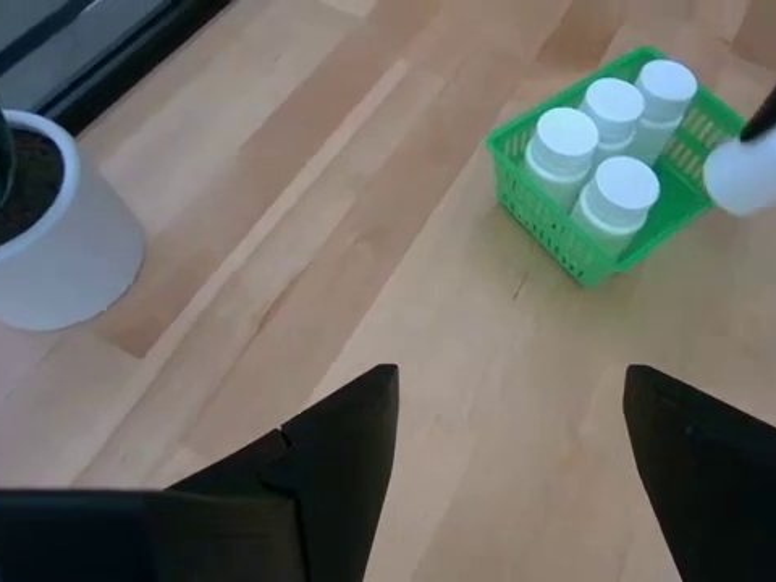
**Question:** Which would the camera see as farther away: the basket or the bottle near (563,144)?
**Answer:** the basket

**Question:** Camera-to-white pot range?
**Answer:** ~264 mm

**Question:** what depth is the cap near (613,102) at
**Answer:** ~311 mm

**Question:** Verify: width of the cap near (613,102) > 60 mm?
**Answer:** no

